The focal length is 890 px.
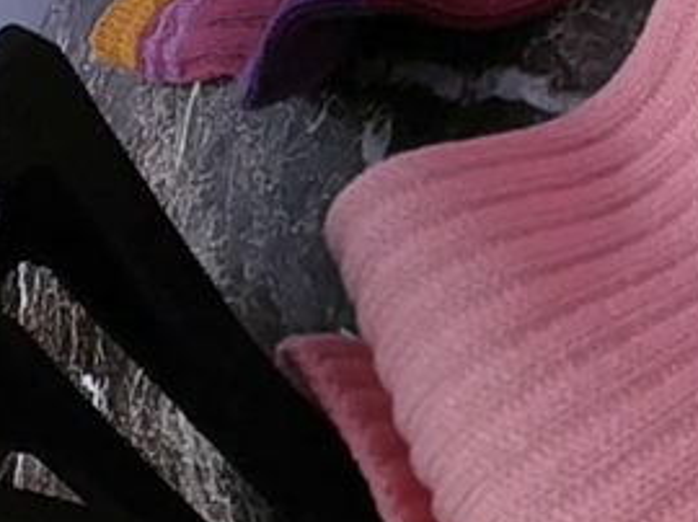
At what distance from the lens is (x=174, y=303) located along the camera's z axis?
9.6 centimetres

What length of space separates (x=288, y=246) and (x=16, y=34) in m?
0.084

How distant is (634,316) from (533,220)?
0.59 inches

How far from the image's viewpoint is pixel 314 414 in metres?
0.103

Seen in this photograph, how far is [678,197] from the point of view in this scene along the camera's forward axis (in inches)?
3.24

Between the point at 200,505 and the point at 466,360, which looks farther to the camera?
the point at 200,505

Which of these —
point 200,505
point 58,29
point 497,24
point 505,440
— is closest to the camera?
point 505,440

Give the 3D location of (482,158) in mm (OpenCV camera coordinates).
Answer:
(14, -11, 93)

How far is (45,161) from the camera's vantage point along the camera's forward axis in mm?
92

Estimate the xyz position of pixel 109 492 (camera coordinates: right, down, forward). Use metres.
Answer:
(-0.039, 0.037, 0.136)

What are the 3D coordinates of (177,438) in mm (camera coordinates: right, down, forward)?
(-39, 39, 195)

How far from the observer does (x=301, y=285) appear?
0.533 feet

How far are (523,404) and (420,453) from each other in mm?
11

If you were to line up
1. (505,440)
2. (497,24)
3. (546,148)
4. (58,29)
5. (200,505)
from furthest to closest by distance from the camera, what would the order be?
(58,29) → (200,505) → (497,24) → (546,148) → (505,440)

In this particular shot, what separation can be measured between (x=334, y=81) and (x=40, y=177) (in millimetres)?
88

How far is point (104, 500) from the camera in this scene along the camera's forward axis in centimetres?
13.7

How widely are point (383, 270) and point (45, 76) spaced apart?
0.044 meters

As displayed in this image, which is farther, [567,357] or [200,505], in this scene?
[200,505]

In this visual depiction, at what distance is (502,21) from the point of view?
0.418 feet

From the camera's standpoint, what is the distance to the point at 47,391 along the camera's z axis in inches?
5.21

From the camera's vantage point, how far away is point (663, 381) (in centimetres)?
7.1

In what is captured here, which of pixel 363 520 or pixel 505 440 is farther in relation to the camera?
pixel 363 520

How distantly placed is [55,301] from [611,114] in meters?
0.258
